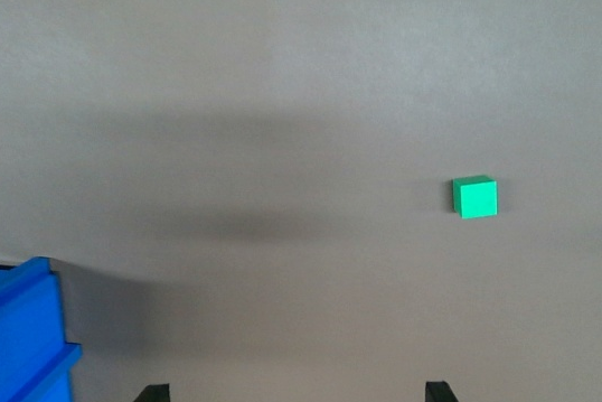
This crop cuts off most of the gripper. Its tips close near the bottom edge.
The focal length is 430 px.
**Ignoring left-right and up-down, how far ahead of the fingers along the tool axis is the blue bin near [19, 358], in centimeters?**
around 28.3 centimeters

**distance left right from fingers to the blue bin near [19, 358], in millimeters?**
left 313 millimeters

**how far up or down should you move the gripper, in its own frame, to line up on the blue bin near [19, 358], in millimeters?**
down 107 millimeters

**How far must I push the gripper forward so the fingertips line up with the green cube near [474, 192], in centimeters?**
around 27.6 centimeters

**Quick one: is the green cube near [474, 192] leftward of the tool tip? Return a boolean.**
false

